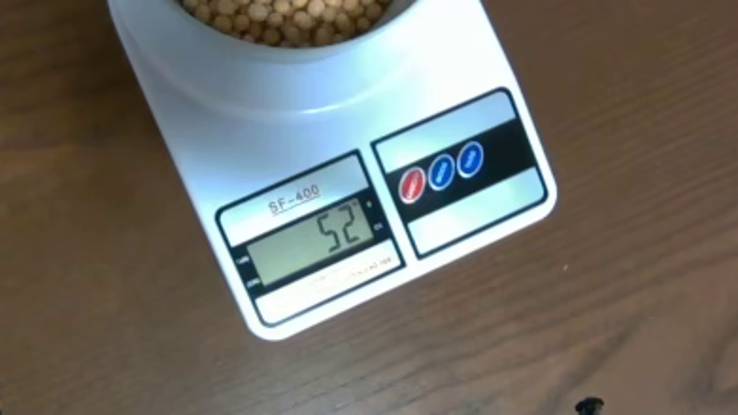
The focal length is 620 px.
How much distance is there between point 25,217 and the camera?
0.254 meters

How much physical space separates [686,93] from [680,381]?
141 millimetres

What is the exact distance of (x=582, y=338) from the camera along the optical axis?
0.299 metres

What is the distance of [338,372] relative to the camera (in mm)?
274

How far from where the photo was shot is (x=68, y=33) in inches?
10.52

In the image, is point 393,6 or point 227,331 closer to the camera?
point 393,6

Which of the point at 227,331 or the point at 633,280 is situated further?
the point at 633,280

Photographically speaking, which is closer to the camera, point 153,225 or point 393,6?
point 393,6

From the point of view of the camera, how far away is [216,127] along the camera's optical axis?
9.86 inches

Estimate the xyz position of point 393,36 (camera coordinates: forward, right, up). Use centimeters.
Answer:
(25.6, 0.9, 6.9)

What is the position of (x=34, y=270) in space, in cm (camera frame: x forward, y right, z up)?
(25.3, -14.7, -2.8)

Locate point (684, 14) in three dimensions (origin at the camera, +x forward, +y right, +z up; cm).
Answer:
(32.9, 15.6, 9.6)

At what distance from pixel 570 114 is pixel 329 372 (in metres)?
0.170

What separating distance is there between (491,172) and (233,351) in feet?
0.458

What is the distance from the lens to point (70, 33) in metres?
0.267

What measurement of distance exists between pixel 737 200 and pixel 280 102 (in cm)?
23.3

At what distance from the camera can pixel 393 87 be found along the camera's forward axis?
0.270 metres

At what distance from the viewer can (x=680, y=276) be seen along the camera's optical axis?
312 mm

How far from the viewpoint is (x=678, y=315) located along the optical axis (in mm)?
310

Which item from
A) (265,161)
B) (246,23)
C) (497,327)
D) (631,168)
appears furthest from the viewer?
(631,168)

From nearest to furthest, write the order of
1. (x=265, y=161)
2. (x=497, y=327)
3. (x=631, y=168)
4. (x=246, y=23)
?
1. (x=246, y=23)
2. (x=265, y=161)
3. (x=497, y=327)
4. (x=631, y=168)

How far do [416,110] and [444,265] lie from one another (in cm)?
7.2

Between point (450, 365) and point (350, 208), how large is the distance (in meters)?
0.088
